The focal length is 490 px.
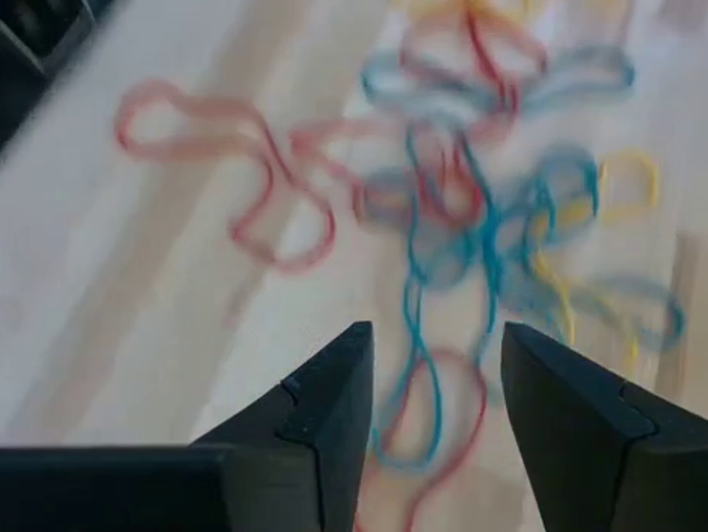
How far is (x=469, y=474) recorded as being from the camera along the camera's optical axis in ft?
0.630

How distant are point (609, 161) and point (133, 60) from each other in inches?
9.94

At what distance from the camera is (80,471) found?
1.41 inches

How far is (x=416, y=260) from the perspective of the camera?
0.223 meters

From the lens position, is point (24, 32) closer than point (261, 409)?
No

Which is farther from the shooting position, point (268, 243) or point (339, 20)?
point (339, 20)

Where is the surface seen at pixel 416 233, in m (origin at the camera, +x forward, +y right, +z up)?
(0.227, 0.030, 0.015)

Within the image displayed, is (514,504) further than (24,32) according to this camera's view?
No

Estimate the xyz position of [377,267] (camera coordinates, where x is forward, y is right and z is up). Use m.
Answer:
(0.223, 0.011, -0.001)

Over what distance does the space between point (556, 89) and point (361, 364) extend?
0.230m

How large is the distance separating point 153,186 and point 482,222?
15.7cm

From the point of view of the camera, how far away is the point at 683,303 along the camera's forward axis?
21.2 centimetres

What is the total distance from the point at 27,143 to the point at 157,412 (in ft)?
0.489

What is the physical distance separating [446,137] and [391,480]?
0.531 ft

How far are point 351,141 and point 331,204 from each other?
0.036 metres

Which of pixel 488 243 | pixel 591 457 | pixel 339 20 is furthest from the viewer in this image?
pixel 339 20

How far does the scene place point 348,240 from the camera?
227 millimetres

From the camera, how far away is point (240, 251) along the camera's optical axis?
227 mm

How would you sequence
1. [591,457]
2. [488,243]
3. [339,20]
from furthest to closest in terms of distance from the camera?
1. [339,20]
2. [488,243]
3. [591,457]

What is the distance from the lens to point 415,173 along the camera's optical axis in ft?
0.781

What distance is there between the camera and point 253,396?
20.6 cm

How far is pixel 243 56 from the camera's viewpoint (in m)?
0.265

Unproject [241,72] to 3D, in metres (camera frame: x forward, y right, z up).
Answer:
(0.261, -0.058, 0.101)
